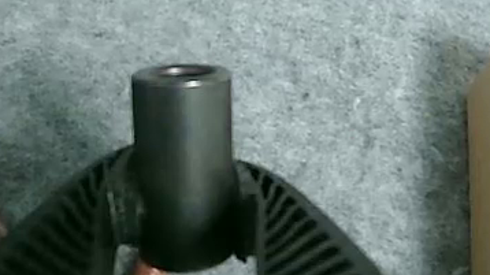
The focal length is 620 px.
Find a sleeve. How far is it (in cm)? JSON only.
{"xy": [181, 123], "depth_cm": 11.1}
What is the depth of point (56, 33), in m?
0.215
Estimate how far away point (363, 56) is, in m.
0.248
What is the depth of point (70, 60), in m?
0.210
